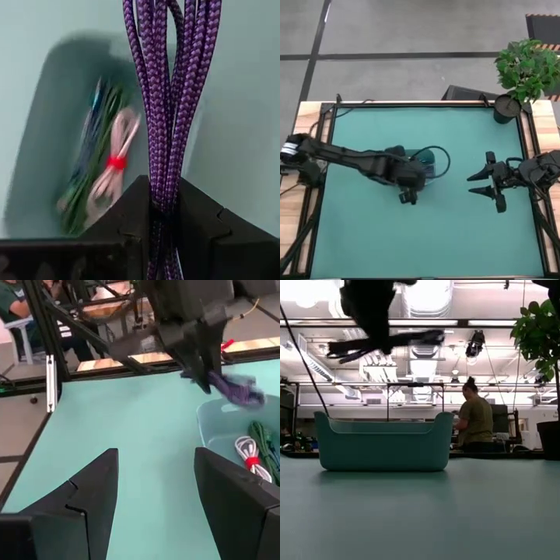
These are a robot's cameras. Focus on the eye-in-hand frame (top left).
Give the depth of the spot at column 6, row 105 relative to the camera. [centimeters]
About 32.3 centimeters from the camera.
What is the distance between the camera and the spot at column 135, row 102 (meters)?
I'd say 0.287 meters.
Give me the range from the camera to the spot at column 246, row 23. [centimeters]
Depth: 27.2 centimeters.
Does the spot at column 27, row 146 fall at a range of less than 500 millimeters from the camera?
yes
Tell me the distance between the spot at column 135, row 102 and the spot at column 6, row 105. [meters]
About 0.172 meters, straight-line.
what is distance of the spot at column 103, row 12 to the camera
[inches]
About 12.1 inches.
